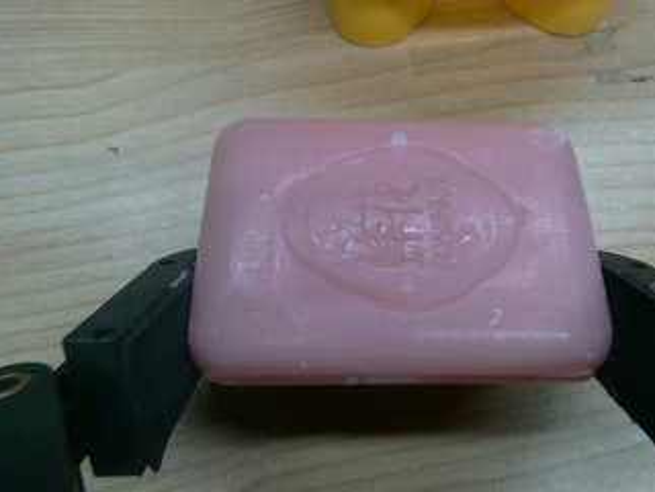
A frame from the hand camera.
is the slick pink soap bar over 100 mm wide
Reply YES or NO.
NO
What is the length of the slick pink soap bar at its widest or tallest, whichever is longer? Reply in plain English.
In real life, the slick pink soap bar is about 68 mm long.
